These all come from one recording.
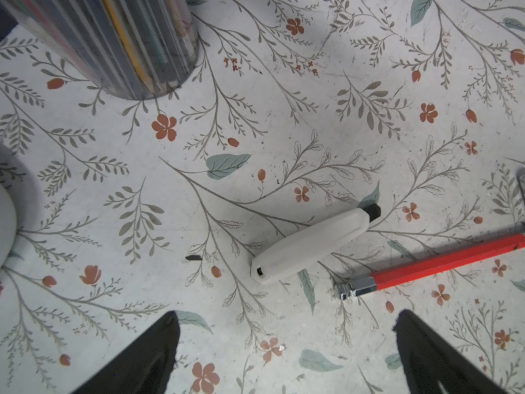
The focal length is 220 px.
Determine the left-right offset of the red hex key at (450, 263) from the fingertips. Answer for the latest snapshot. right by 0.119 m
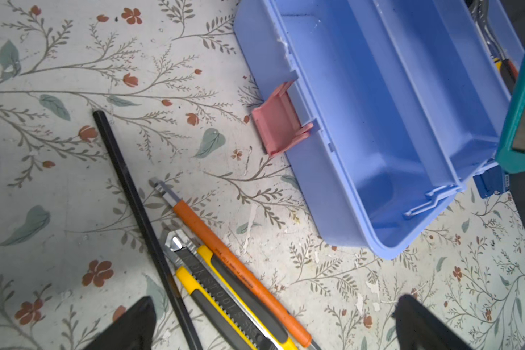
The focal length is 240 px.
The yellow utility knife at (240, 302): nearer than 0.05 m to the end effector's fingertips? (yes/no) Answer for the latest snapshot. no
